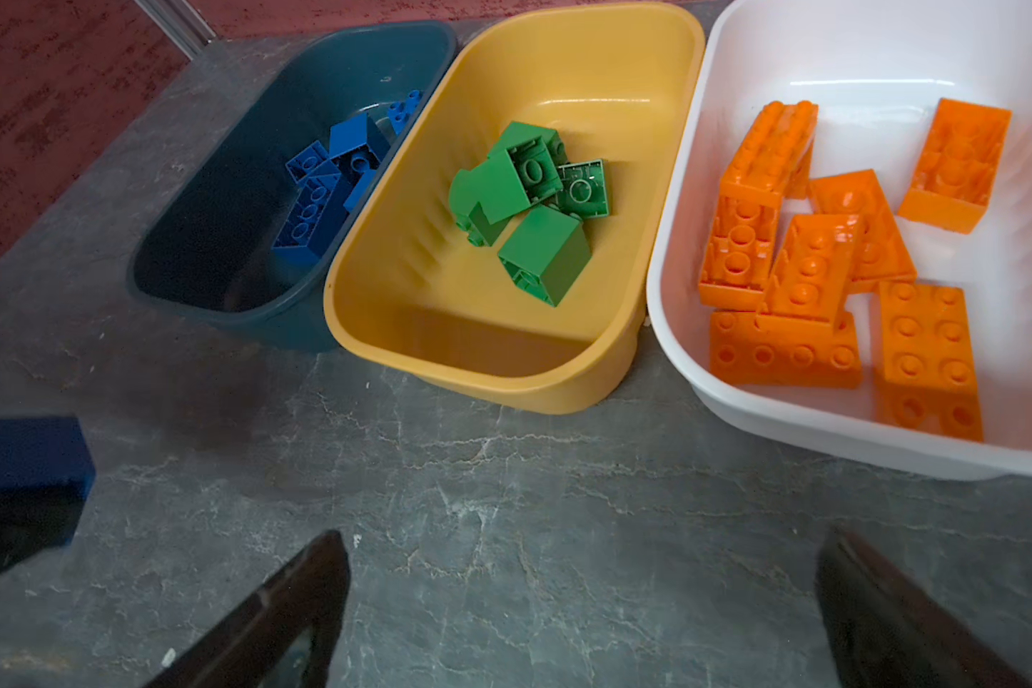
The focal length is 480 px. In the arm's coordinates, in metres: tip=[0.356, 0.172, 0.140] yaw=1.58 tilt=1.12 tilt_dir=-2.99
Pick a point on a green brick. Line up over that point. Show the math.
Green brick: pixel (544, 255)
Going straight down, the gripper lands at: (657, 610)
Error right in the picture ≈ -0.040 m
Error up in the picture ≈ 0.149 m
Picture right, in the arm's axes = (cos(yaw), sin(yaw)) = (cos(1.58), sin(1.58)) = (-0.009, 1.000)
Picture up, in the arm's axes = (-sin(yaw), cos(yaw)) = (-1.000, -0.009)
Move = error right × picture right + error up × picture up = -0.040 × (-0.009, 1.000) + 0.149 × (-1.000, -0.009) = (-0.149, -0.041) m
New position = tip + move = (0.356, 0.172) + (-0.149, -0.041) = (0.207, 0.131) m
Distance to move = √((-0.149)² + (-0.041)²) = 0.155 m
Already lined up (within 0.02 m)? 0.155 ≥ 0.02, so no
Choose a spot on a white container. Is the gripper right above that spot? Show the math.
White container: pixel (872, 41)
Going straight down, the gripper lands at: (657, 610)
Error right in the picture ≈ 0.158 m
Error up in the picture ≈ 0.257 m
Picture right, in the arm's axes = (cos(yaw), sin(yaw)) = (cos(1.58), sin(1.58)) = (-0.009, 1.000)
Picture up, in the arm's axes = (-sin(yaw), cos(yaw)) = (-1.000, -0.009)
Move = error right × picture right + error up × picture up = 0.158 × (-0.009, 1.000) + 0.257 × (-1.000, -0.009) = (-0.258, 0.156) m
New position = tip + move = (0.356, 0.172) + (-0.258, 0.156) = (0.098, 0.328) m
Distance to move = √((-0.258)² + 0.156²) = 0.301 m
Lined up (within 0.02 m)? 0.301 ≥ 0.02, so no
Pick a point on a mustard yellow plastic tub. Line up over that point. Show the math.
Mustard yellow plastic tub: pixel (582, 71)
Going straight down, the gripper lands at: (657, 610)
Error right in the picture ≈ -0.016 m
Error up in the picture ≈ 0.304 m
Picture right, in the arm's axes = (cos(yaw), sin(yaw)) = (cos(1.58), sin(1.58)) = (-0.009, 1.000)
Picture up, in the arm's axes = (-sin(yaw), cos(yaw)) = (-1.000, -0.009)
Move = error right × picture right + error up × picture up = -0.016 × (-0.009, 1.000) + 0.304 × (-1.000, -0.009) = (-0.304, -0.019) m
New position = tip + move = (0.356, 0.172) + (-0.304, -0.019) = (0.052, 0.153) m
Distance to move = √((-0.304)² + (-0.019)²) = 0.305 m
Already lined up (within 0.02 m)? 0.305 ≥ 0.02, so no
